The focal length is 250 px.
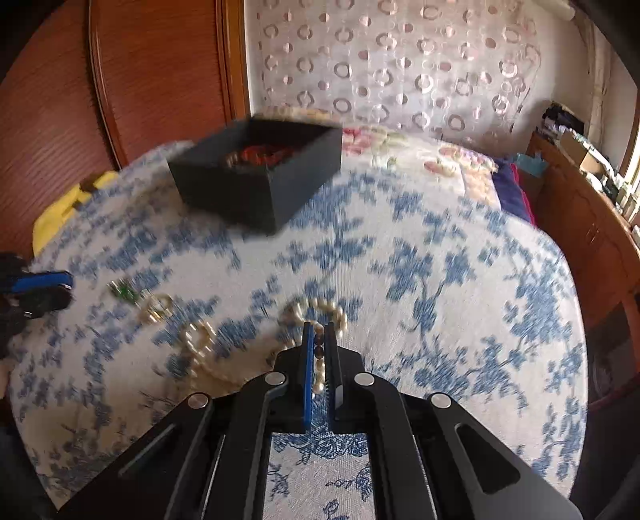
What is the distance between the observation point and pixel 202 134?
102.8cm

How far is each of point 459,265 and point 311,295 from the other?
0.400 ft

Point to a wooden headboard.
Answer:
(159, 72)

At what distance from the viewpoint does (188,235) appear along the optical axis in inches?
7.85

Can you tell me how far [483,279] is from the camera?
0.168 metres

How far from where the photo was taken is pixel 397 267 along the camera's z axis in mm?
176

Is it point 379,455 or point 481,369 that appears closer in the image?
point 379,455

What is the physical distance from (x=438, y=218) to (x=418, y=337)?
0.419 feet

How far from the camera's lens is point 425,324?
0.146 m

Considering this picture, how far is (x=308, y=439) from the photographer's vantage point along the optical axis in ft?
0.343

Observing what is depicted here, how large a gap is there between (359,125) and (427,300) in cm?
127.8

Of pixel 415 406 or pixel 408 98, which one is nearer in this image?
pixel 415 406

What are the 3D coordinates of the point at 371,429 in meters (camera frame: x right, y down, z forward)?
(0.016, 0.049, 0.064)

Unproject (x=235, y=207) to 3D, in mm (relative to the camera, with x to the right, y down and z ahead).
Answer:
(-68, -51, 190)

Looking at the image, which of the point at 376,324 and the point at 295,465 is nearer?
the point at 295,465

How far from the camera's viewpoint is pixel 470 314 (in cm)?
14.9

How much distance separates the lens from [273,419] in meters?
0.066

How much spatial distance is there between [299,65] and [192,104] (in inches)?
47.52
